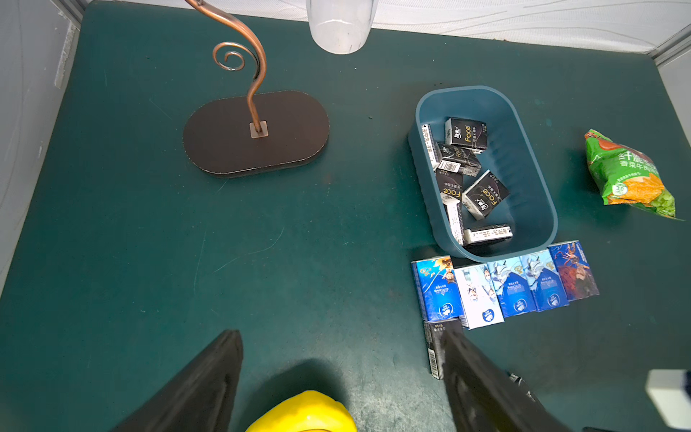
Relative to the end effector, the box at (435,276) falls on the right.
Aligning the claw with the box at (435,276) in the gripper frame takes 5.0 in right and 5.3 in down.
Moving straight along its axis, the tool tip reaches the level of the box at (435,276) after 7.5 in.
